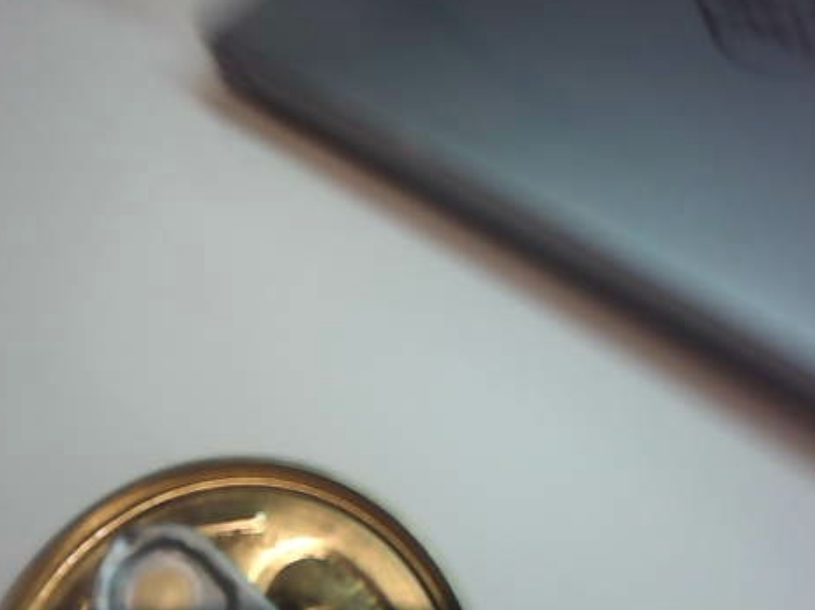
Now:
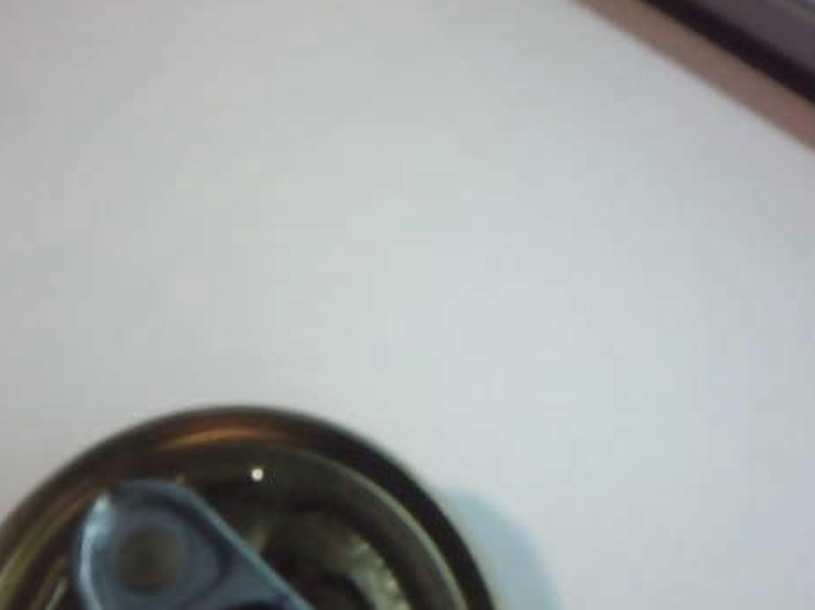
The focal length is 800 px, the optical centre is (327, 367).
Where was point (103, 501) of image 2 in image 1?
moved
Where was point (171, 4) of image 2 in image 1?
[34, 198]
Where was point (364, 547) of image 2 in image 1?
moved
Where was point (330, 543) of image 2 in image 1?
moved
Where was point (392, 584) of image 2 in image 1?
moved
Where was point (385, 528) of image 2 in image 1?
moved
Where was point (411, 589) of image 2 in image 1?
moved
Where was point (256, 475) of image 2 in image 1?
moved
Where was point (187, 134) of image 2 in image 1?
[43, 293]
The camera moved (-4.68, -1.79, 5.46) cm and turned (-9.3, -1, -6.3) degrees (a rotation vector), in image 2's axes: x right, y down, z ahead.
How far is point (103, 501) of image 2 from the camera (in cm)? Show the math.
Match in image 1: it moved, so can't triangulate
Estimated depth ≈ 8.3 cm
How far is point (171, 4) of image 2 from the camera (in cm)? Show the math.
Match in image 1: (34, 198)
Lens distortion: small
With the camera's turn undone = (34, 198) rotated by (9.3, 1, 6.3) degrees = (63, 25)
Disparity in x = 63 − 171 = -108 px
Pixels from centre = 63 − 327 = -264 px
Depth = (focal length × move right − pixels from centre × move ahead) / disparity = (800 × (-4.68) − (-264) × 5.46) / (-108) = (-3744 − (-1441.44)) / (-108) = -2302.56 / (-108) = 21.3 cm
